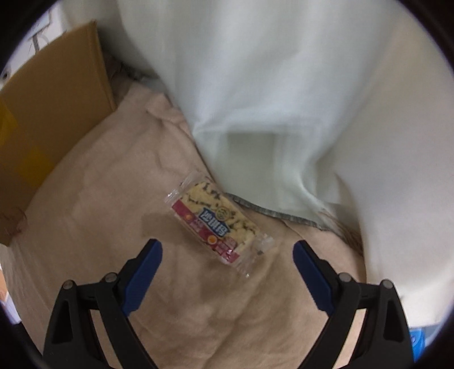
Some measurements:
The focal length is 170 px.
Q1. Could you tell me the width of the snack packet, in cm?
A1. About 3.9 cm, judging by the image.

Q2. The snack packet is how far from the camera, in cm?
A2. The depth is 13.0 cm.

